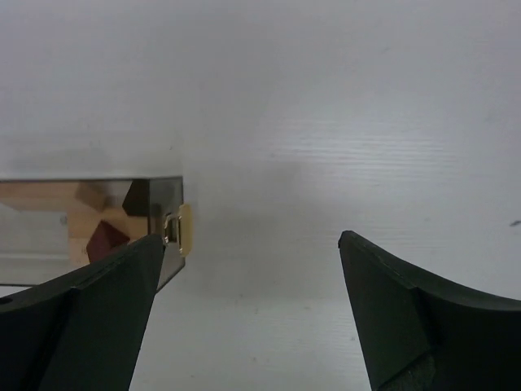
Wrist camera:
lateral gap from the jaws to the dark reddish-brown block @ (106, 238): 0.11 m to the left
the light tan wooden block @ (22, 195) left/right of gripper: left
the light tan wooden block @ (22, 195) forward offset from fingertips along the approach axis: 0.11 m
